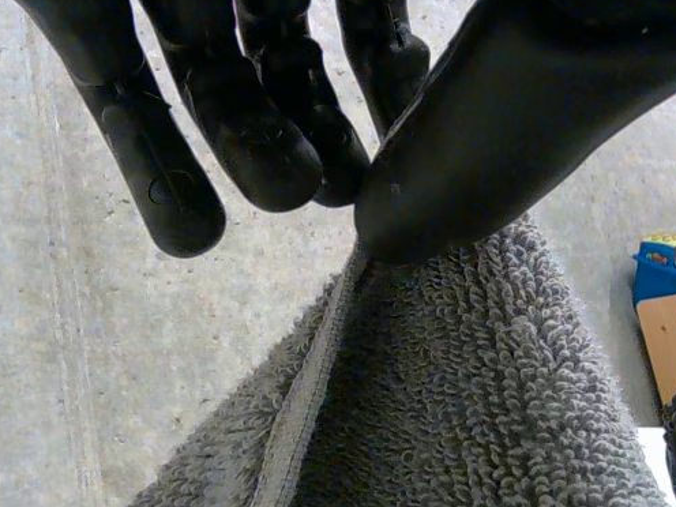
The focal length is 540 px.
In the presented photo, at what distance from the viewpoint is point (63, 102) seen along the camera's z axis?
2.128 ft

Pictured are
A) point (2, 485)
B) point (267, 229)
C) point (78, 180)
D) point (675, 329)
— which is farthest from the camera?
point (675, 329)

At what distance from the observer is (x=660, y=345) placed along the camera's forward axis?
1.167 metres

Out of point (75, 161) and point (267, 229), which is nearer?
point (75, 161)

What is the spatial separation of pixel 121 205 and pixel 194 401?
25.6 centimetres

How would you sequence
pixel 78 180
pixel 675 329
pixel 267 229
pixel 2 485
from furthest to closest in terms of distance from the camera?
1. pixel 675 329
2. pixel 267 229
3. pixel 78 180
4. pixel 2 485

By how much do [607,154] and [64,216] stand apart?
1.239 meters

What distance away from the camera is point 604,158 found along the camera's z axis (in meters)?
1.319

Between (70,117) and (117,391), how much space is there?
1.090ft

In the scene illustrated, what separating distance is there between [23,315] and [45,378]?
0.232 feet

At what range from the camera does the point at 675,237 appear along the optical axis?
3.979 ft

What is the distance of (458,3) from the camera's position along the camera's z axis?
44.69 inches

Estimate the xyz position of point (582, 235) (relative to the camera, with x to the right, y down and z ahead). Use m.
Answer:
(0.554, -0.042, 1.198)

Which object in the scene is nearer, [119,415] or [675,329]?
[119,415]

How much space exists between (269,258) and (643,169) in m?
1.152

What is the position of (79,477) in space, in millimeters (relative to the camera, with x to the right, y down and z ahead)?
(-273, 237, 567)

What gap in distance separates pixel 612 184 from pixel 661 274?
255 mm

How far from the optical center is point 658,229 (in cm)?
138.5

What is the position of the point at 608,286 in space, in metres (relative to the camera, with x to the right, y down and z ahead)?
(0.619, 0.076, 1.208)

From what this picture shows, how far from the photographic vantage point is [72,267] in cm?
61.2

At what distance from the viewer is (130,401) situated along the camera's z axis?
613 mm

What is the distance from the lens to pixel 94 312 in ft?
2.013
